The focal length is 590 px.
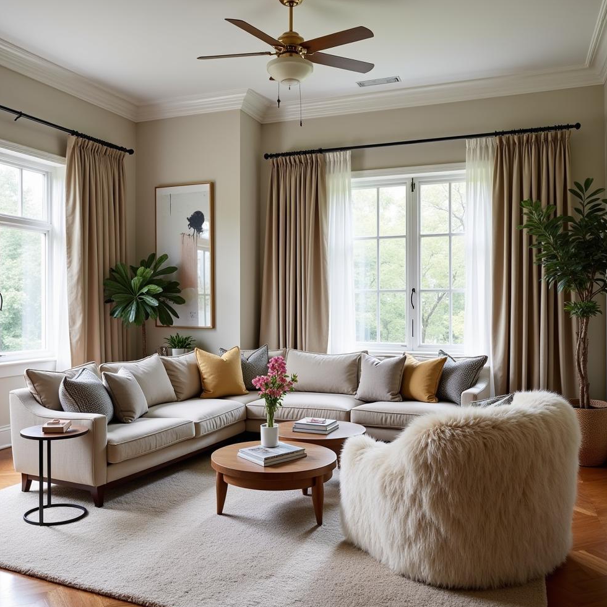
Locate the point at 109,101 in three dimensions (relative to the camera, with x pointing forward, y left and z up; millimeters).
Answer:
(5712, 1891, 1963)

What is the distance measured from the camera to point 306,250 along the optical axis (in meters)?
5.86

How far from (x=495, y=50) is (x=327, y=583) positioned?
4172mm

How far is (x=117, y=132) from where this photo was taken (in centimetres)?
593

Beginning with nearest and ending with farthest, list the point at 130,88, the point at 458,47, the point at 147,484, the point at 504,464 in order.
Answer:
the point at 504,464 → the point at 147,484 → the point at 458,47 → the point at 130,88

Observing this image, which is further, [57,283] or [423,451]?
[57,283]

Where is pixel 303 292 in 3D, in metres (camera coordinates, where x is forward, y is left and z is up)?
(5.84, 0.00, 0.11)

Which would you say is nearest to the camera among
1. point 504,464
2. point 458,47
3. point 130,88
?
point 504,464

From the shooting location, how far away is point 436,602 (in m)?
2.33

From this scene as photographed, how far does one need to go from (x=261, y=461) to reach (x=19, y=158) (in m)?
3.52

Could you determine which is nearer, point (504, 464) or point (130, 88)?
point (504, 464)

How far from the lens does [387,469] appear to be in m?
2.54

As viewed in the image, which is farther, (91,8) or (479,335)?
(479,335)

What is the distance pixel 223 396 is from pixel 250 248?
169 cm

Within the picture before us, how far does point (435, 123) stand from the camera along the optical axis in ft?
18.2

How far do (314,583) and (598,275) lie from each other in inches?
148

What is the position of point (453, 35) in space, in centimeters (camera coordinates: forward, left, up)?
(445, -114, 203)

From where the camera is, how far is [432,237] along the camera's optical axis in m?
5.63

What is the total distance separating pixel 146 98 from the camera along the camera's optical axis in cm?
583

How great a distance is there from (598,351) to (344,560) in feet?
10.9

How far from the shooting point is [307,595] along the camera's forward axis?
7.94 ft

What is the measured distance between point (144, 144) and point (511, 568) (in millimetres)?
5303

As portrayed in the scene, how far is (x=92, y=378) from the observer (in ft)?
12.8
